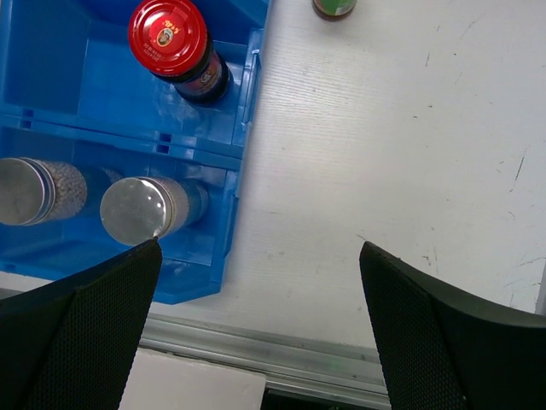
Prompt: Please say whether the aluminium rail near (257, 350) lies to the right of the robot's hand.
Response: no

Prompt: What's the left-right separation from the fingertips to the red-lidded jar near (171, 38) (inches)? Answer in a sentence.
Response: Centering the tool tip on the red-lidded jar near (171, 38) calls for a sideways translation of 3.1 inches left.

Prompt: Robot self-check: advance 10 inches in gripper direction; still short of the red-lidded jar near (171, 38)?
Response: no

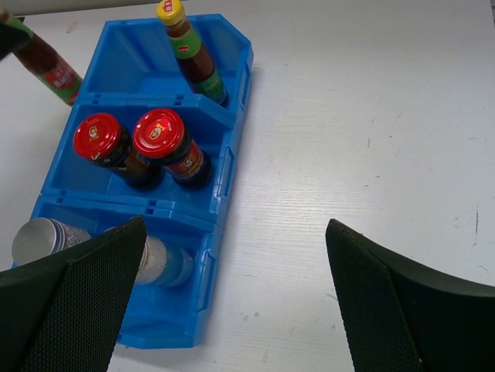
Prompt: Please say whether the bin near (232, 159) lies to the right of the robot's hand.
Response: no

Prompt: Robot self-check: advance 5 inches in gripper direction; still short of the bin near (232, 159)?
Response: yes

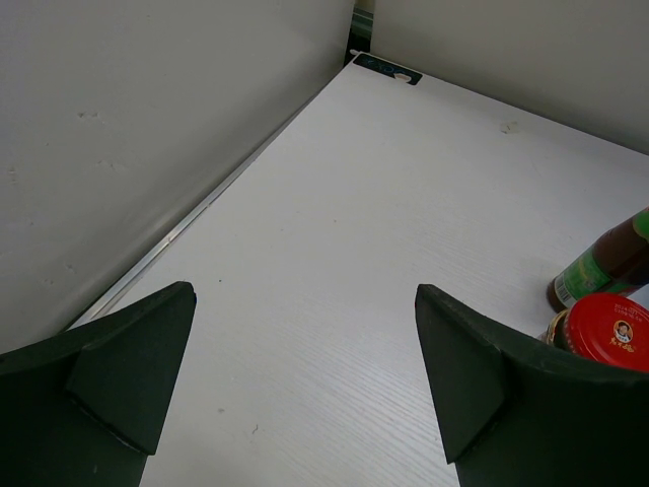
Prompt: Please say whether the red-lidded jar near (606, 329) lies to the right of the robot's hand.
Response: yes

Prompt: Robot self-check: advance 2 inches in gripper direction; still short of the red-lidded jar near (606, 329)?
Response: no

